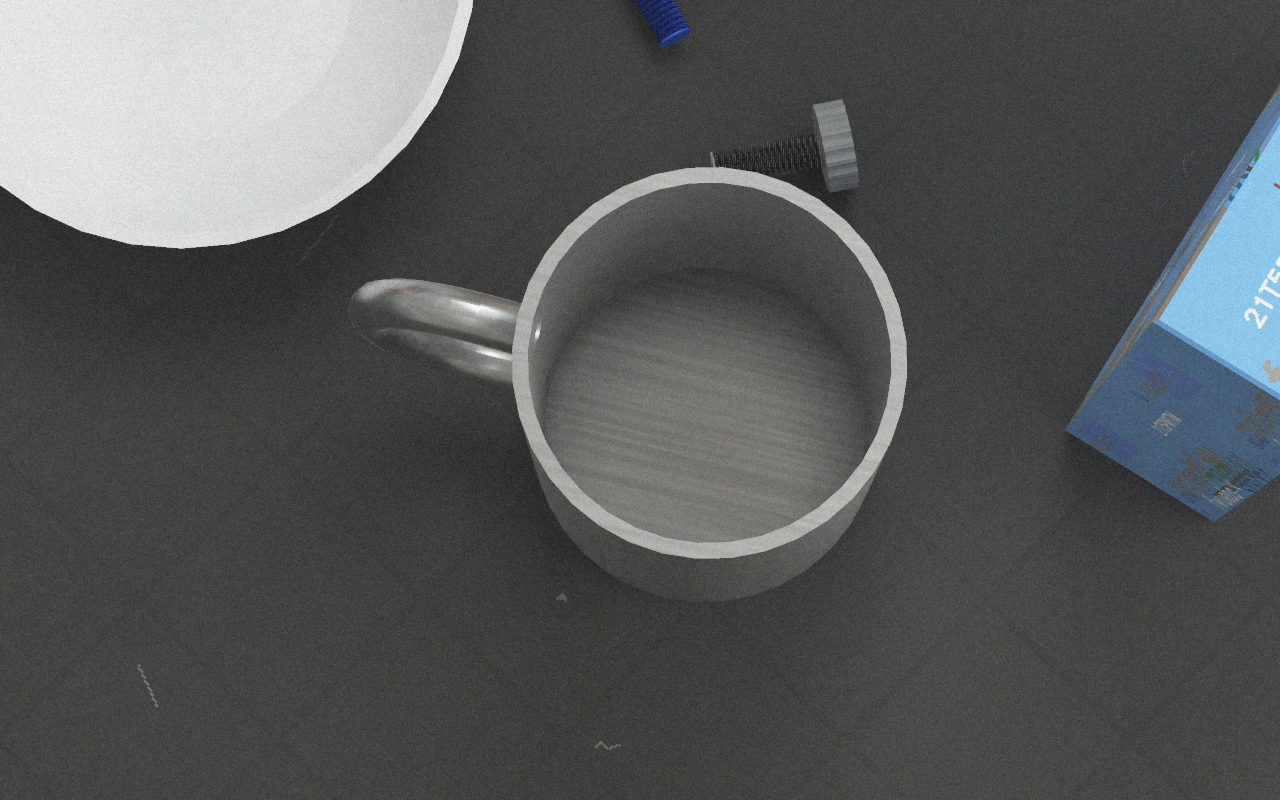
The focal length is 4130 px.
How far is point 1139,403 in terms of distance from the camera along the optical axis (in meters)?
0.803

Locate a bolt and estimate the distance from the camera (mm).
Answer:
(805, 151), 881 mm

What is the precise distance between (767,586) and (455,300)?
0.114 meters

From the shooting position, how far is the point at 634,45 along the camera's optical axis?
896 mm

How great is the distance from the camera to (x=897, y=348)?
778mm

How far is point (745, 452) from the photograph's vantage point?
2.890 ft

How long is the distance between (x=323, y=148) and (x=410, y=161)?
23mm

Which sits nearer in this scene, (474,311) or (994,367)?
(474,311)

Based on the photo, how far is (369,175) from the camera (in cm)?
85.9

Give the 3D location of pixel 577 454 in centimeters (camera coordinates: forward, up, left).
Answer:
(88.1, -1.2, 1.3)

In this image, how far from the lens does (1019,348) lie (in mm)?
887

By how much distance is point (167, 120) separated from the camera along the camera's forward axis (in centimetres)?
89.1

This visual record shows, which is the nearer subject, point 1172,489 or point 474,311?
point 474,311

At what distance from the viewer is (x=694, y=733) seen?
2.879 ft

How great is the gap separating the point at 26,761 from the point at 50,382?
0.081m

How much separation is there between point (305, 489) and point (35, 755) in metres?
0.080

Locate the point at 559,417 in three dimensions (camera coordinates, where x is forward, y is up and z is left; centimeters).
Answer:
(88.2, -0.4, 1.7)
